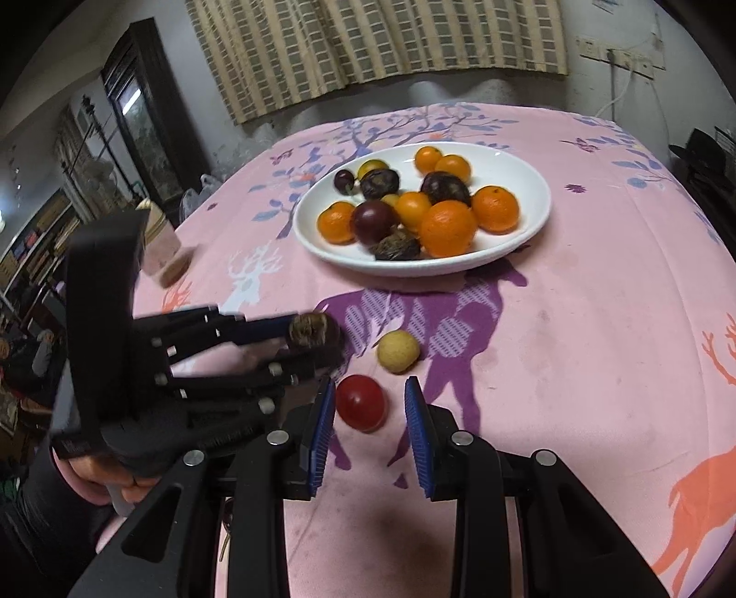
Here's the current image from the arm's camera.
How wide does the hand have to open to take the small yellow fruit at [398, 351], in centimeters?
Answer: 2.6 cm
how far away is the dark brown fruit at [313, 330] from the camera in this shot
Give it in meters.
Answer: 0.179 m
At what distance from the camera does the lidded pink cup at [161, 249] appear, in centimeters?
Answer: 30.8 cm
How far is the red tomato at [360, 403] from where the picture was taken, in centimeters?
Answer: 14.4 cm
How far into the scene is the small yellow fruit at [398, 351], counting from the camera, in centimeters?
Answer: 16.3 cm
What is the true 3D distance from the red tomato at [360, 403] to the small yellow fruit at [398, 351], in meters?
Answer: 0.038 m
